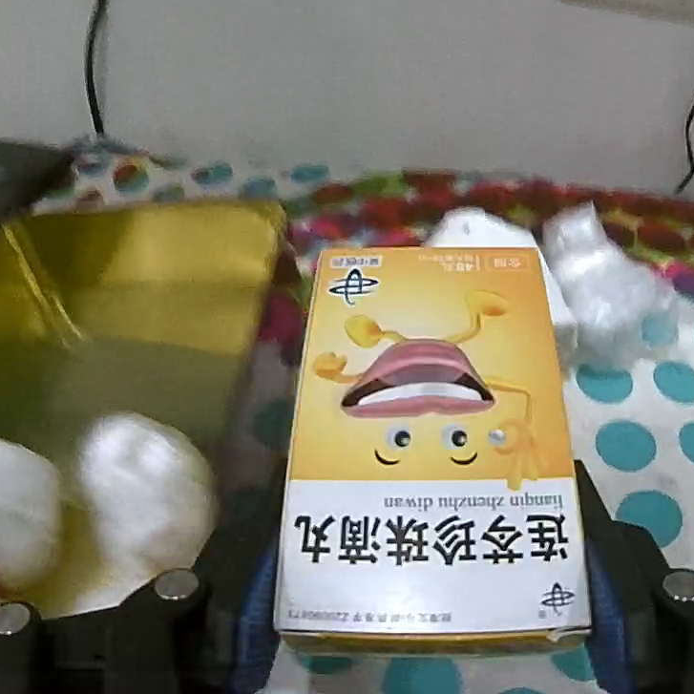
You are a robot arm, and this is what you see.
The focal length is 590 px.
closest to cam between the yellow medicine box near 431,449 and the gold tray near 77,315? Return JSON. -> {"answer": "yellow medicine box"}
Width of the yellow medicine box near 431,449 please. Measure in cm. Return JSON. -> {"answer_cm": 5.1}
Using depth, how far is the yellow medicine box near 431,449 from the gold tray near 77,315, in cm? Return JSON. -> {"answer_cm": 23.8}
